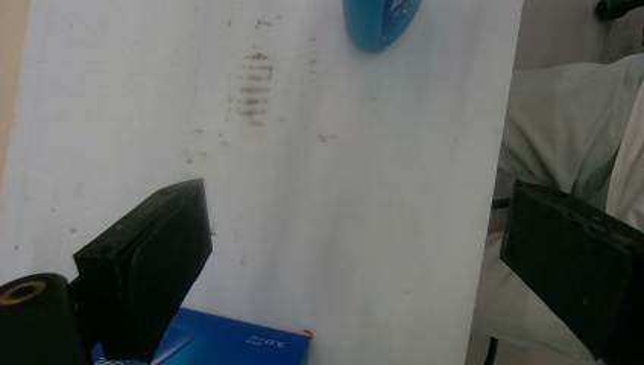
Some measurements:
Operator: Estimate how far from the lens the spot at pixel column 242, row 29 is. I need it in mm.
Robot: Approximately 329 millimeters.
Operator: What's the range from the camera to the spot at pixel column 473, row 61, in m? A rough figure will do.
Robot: Approximately 0.30 meters.
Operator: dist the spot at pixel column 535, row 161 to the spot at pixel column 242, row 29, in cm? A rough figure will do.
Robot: Approximately 41 centimeters.
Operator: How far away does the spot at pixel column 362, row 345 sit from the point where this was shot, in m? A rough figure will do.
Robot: Approximately 0.31 meters.
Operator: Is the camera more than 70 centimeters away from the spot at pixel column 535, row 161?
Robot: No.
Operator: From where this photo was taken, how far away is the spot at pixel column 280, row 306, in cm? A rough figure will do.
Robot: Approximately 32 centimeters.
